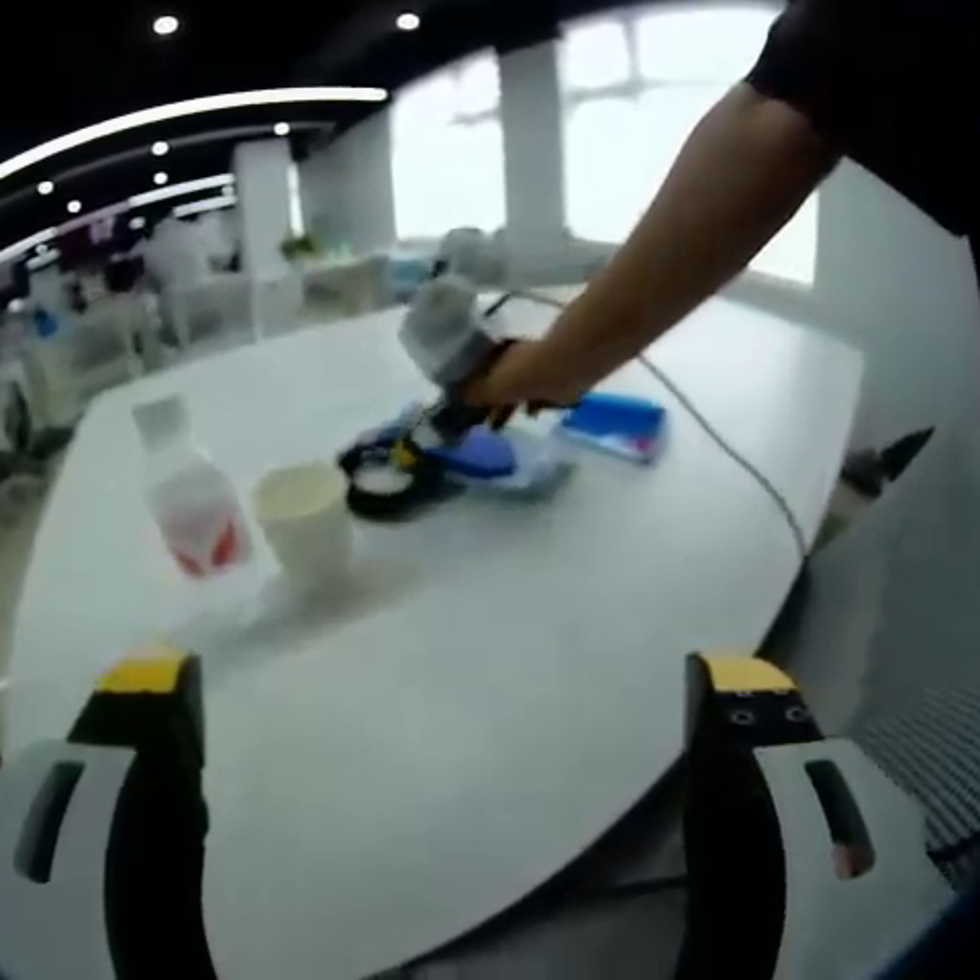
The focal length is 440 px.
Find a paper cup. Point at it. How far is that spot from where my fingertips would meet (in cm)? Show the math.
Where the fingertips would meet: at (429, 647), depth: about 12.4 cm
Paper cup: at (301, 501), depth: about 29.3 cm
Ahead = object depth - fingertip depth = 29.3 - 12.4 = 16.9 cm
Right of the fingertips: about -9.3 cm
Down from the fingertips: about -3.5 cm
Total distance = sqrt(ahead^2 + right^2 + down^2) = sqrt(16.9^2 + (-9.3)^2 + (-3.5)^2) = 19.6 cm
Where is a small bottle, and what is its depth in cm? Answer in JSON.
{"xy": [197, 509], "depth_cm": 22.9}
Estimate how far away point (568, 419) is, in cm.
51.9
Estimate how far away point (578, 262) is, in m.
1.811
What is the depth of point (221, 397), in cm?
69.7
